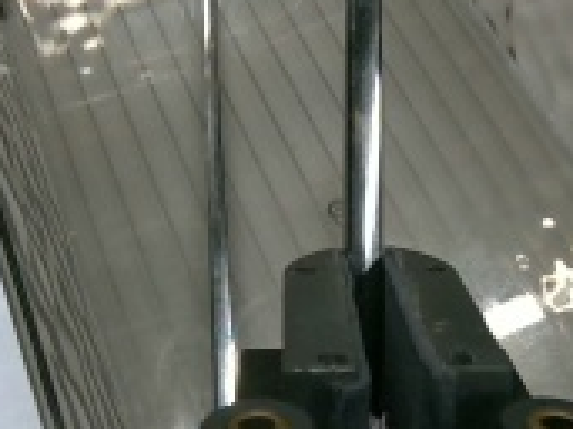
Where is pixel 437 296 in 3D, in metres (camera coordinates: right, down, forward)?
(0.019, 0.010, 0.090)

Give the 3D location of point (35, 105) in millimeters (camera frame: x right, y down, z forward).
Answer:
(-78, -33, 230)

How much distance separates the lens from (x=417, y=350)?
3.20 inches

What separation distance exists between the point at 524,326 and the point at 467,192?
4.3 cm

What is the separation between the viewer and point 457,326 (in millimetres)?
83

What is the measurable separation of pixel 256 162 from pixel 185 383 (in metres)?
0.07

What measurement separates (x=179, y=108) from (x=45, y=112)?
4.1cm

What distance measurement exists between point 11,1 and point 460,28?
5.93 inches

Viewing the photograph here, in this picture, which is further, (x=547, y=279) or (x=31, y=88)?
(x=31, y=88)

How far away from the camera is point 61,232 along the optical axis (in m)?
0.20

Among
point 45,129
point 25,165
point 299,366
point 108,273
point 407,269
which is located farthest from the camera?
point 45,129

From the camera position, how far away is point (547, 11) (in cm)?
20.8

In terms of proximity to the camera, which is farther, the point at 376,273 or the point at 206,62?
the point at 206,62

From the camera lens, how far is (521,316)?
0.635 ft

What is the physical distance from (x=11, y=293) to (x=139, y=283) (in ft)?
0.27

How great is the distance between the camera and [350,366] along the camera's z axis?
7.7 cm

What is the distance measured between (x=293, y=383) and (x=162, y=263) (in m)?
0.13

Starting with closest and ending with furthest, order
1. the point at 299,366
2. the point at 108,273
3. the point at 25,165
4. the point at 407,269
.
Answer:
1. the point at 299,366
2. the point at 407,269
3. the point at 25,165
4. the point at 108,273

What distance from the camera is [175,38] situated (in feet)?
0.80

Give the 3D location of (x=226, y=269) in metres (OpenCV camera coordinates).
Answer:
(-0.016, 0.016, 0.202)

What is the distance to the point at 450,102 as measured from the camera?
8.98 inches

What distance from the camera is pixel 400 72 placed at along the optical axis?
23.4 cm
